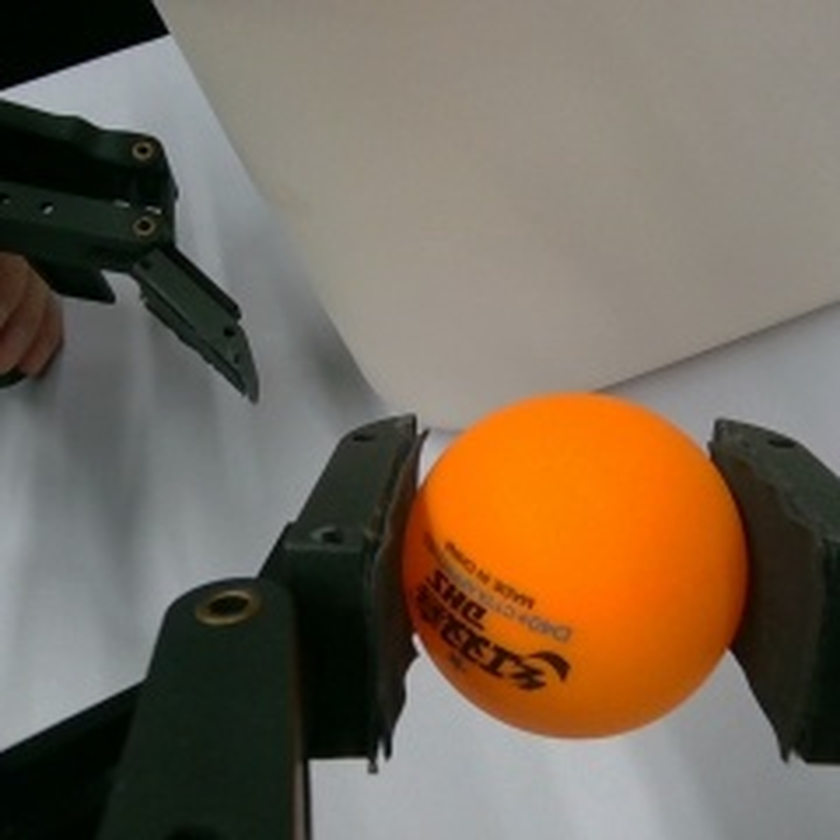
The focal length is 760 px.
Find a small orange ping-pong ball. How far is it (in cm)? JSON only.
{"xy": [575, 551], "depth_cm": 6.6}
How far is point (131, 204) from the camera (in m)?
0.20
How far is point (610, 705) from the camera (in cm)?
6.7
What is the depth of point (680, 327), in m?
0.21
